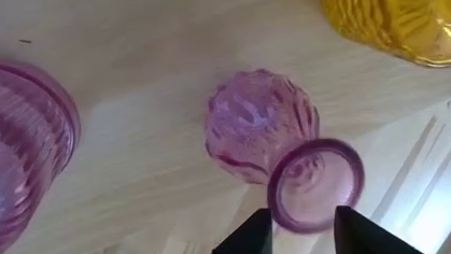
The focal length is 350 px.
### how to center the jaws on the pink vase at (0, 124)? left or right, up or down, how much
Report lengths in inches. Round it.
Roughly 4 in left and 1 in up.

### How far does the arm still need to advance before the fingertips are even with the pink vase at (0, 124)? Report lengths in inches. Round it.
1 in ahead.

